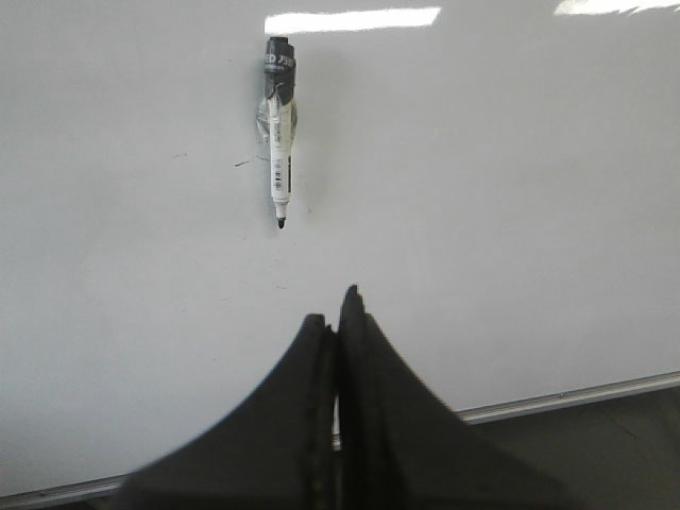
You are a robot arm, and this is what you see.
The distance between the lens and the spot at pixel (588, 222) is 46.8cm.
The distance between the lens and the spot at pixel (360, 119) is 40.6cm.
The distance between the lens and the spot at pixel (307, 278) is 44.0cm.
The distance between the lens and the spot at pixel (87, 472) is 46.0cm.
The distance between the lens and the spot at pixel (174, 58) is 36.6cm.
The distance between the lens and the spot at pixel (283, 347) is 45.7cm.
